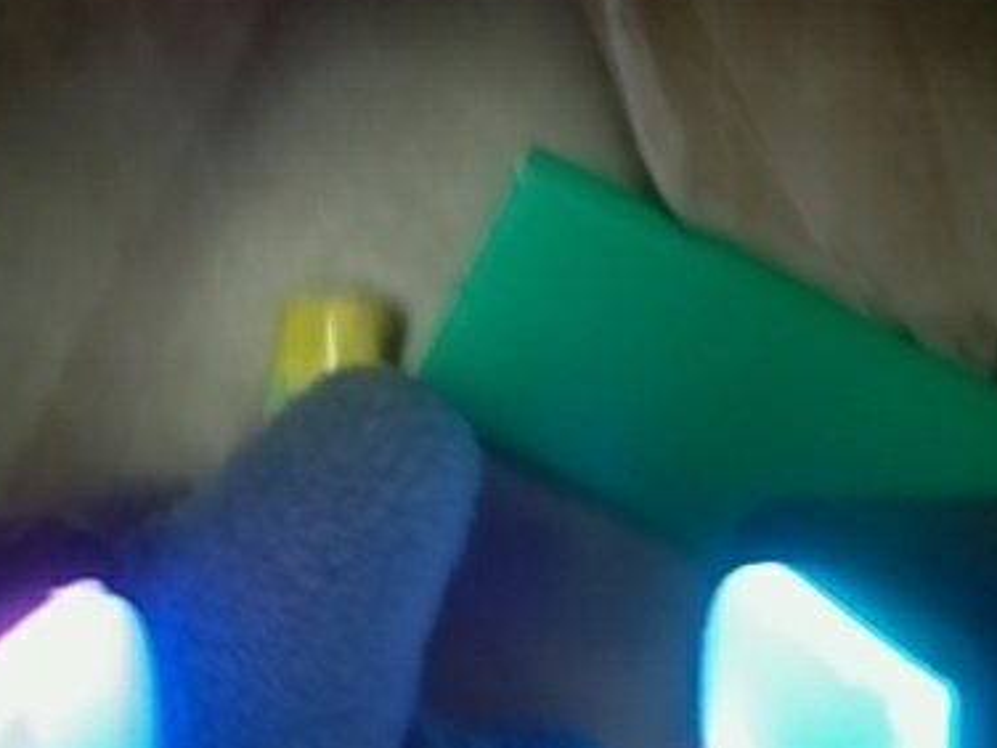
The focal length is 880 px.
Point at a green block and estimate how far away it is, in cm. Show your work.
Location: (648, 364)
Edges: (675, 540), (806, 285)
Size in pixels = √((806 − 675)² + (540 − 285)²) = 287 px
True size ≈ 2.8 cm
Distance = focal length × true size ÷ size in pixels = 880 × 2.8 ÷ 287 = 8.6 cm
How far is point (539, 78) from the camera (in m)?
0.10
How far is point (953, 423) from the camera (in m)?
0.08
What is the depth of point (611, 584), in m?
0.10
